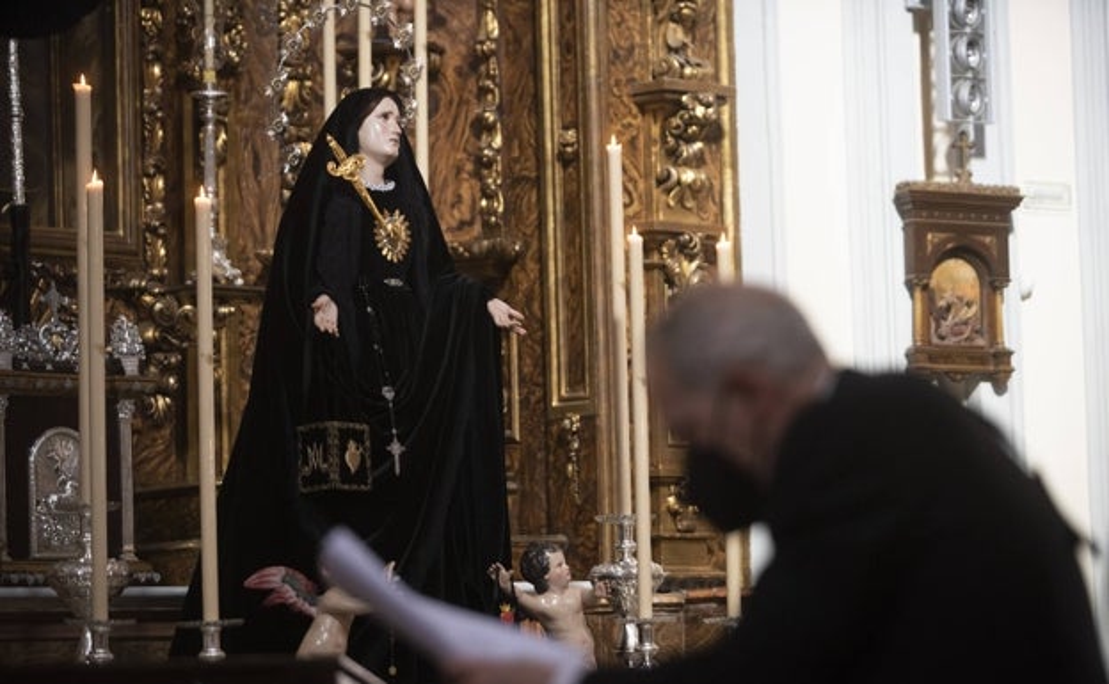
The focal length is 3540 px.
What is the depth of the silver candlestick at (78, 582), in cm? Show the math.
Endpoints: (82, 504), (87, 661)
Physical size ~ 38.7 cm
Apparent size = sqrt((87 - 82)**2 + (661 - 504)**2) = 157 px
Depth = focal length * physical size / apparent size = 3540 * 38.7 / 157 = 872.6 cm
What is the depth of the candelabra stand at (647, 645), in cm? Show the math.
Endpoints: (648, 618), (648, 667)
Physical size ~ 12.1 cm
Apparent size = 667 - 618 = 49 px
Depth = focal length * physical size / apparent size = 3540 * 12.1 / 49 = 874.2 cm
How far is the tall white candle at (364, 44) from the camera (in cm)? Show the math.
Endpoints: (364, 0), (365, 88)
Physical size ~ 26.8 cm
Apparent size = sqrt((365 - 364)**2 + (88 - 0)**2) = 88 px
Depth = focal length * physical size / apparent size = 3540 * 26.8 / 88 = 1078.1 cm
